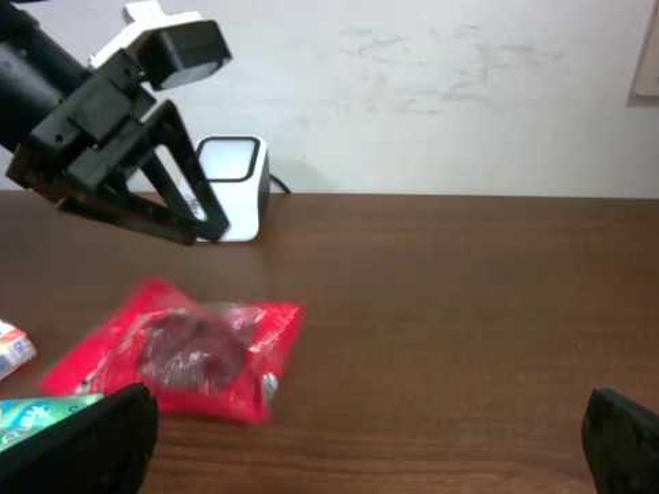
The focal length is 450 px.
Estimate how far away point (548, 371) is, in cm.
33.4
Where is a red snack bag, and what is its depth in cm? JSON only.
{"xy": [205, 354], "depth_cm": 28.8}
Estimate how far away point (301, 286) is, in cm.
43.0
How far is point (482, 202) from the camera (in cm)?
60.4
